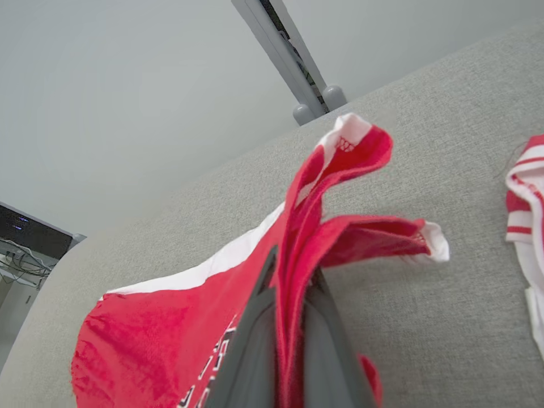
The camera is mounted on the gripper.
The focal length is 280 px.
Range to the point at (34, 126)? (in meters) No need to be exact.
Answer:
0.68 m
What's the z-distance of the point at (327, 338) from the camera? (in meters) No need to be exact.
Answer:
0.06 m
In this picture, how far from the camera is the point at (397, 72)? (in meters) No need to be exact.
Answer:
0.54 m
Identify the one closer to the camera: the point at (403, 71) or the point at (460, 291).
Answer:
the point at (460, 291)
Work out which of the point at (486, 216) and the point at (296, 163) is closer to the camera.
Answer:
the point at (486, 216)
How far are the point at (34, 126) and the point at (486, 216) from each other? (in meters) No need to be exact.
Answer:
0.88 m
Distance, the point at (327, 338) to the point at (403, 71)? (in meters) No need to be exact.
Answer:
0.60 m
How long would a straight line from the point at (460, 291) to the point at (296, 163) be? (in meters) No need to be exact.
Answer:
0.19 m
